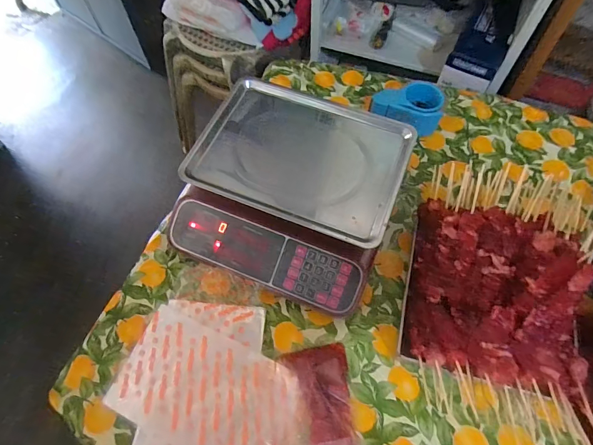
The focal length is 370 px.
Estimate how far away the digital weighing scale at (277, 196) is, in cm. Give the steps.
Edges: (185, 155), (385, 232)
Real span ≈ 35.8 cm
Apparent span = √((385 - 185)² + (232 - 155)²) = 214 px
Distance from the camera = focal length × real span / apparent span = 370 × 35.8 / 214 = 61.9 cm
